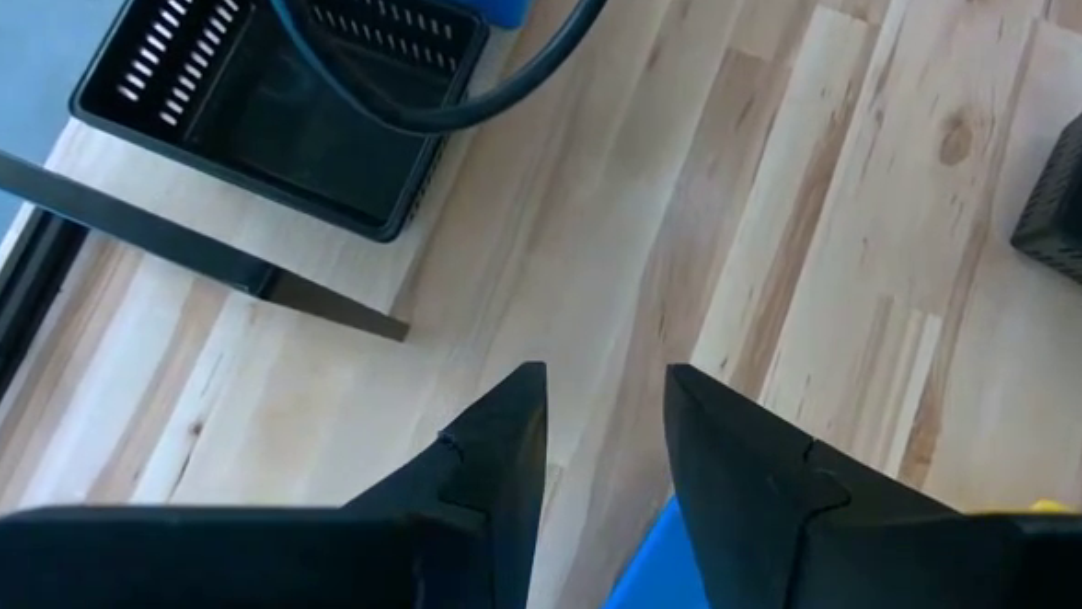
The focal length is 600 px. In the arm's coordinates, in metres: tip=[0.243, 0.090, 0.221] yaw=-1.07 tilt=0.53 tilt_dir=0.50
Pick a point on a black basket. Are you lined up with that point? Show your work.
Black basket: at (199, 87)
Spot straight below the gripper: (583, 397)
Gap right in the image ≈ -0.211 m
Gap up in the image ≈ 0.169 m
Image right, in the arm's axes = (cos(yaw), sin(yaw)) = (cos(-1.07), sin(-1.07)) = (0.480, -0.877)
Image up, in the arm's axes = (-sin(yaw), cos(yaw)) = (0.877, 0.480)
Move = gap right × image right + gap up × image up = -0.211 × (0.480, -0.877) + 0.169 × (0.877, 0.480) = (0.047, 0.266) m
Goal = tip + move = (0.243, 0.090) + (0.047, 0.266) = (0.290, 0.356) m
Length of the move = √(0.047² + 0.266²) = 0.270 m
Lined up (within 0.02 m)? 0.270 ≥ 0.02, so no
